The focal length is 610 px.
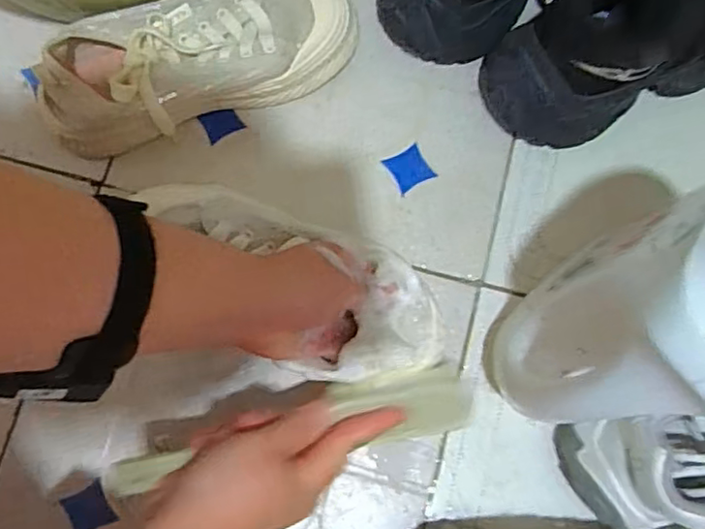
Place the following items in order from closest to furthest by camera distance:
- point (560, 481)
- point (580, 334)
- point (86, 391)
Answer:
point (86, 391) → point (580, 334) → point (560, 481)

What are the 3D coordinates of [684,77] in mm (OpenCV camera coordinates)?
(242, -138, 465)

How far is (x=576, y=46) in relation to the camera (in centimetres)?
41.2

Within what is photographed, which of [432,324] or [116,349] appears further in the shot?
[432,324]

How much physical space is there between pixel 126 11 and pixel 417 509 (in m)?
0.41

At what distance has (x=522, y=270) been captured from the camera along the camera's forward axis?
47.0 cm

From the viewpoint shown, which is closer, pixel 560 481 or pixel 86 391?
pixel 86 391

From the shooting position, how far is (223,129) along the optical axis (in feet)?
1.56

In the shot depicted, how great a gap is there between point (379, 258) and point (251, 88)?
16.0 centimetres

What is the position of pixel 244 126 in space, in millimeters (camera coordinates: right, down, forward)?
(-86, -110, 479)

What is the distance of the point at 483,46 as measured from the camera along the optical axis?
0.49 metres

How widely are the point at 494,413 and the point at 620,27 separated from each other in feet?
0.90

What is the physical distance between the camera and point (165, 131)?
0.43m

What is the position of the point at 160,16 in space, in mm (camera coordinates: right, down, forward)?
(-141, -181, 435)

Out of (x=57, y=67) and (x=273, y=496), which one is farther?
(x=57, y=67)

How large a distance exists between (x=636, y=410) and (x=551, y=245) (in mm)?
209

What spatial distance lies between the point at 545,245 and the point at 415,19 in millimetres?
194

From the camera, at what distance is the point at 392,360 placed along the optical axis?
406 mm

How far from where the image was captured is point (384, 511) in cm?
43.6

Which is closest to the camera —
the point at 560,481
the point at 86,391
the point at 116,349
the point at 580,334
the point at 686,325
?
the point at 686,325

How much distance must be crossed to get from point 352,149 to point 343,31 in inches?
3.47

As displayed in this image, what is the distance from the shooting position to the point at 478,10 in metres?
0.45

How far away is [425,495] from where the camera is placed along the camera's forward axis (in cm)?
43.9
